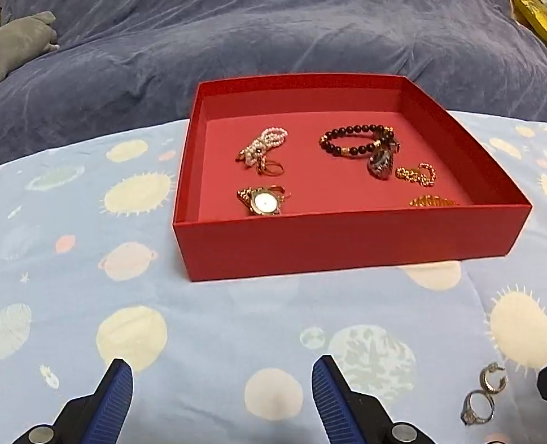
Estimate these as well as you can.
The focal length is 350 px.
how far away is the spot at x=490, y=385 from the planet-print cloth located at x=24, y=306
311 mm

Find the depth of the spot at x=25, y=199.
302 mm

Do you think the gold watch located at x=265, y=202 or the red box located at x=346, y=238 is closer to the camera?
the red box

Along the viewing direction, how far away is the planet-print cloth located at x=24, y=306?
200 mm

So how far is the gold watch located at x=265, y=202 from the red box located at x=346, y=238?
75 mm

The spot at x=467, y=246 or the spot at x=204, y=373, which one's closer?
the spot at x=204, y=373

